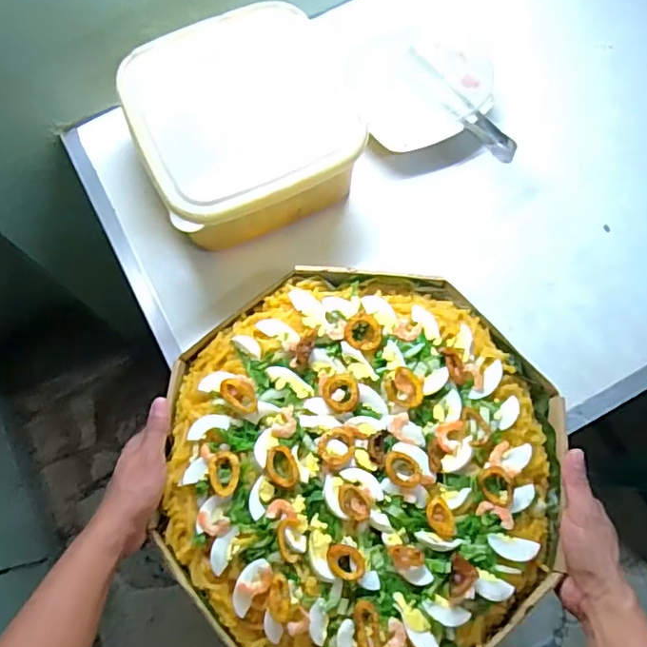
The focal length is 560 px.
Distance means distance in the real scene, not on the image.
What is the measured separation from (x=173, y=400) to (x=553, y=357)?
1.242ft

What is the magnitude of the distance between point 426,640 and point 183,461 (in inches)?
9.72

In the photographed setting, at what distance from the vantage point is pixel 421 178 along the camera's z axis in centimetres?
62.8

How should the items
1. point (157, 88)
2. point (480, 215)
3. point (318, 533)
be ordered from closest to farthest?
point (318, 533) < point (157, 88) < point (480, 215)

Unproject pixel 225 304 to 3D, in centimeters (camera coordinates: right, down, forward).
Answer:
(-10.6, -2.0, 59.7)

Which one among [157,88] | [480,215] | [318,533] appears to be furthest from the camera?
[480,215]

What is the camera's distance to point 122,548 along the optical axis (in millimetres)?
442

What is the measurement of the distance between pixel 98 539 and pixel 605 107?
0.696 metres

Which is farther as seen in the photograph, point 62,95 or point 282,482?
point 62,95

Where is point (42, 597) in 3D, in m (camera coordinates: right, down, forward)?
(-0.200, 0.194, 0.389)

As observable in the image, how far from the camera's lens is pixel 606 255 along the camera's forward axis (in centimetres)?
62.5

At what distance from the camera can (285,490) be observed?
48.4cm

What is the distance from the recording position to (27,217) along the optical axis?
2.295 ft

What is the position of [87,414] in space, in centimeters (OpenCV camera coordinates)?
(-55.3, 21.2, 127.3)

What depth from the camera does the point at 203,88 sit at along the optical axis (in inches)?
22.64

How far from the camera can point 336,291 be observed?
554mm

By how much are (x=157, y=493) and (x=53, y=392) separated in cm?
91.0

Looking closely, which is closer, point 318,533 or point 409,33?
point 318,533

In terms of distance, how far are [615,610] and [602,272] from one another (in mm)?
335

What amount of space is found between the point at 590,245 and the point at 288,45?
40.7 centimetres

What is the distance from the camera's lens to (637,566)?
1.192 meters

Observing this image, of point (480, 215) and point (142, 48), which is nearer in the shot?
point (142, 48)

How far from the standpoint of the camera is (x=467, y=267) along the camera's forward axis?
618 mm
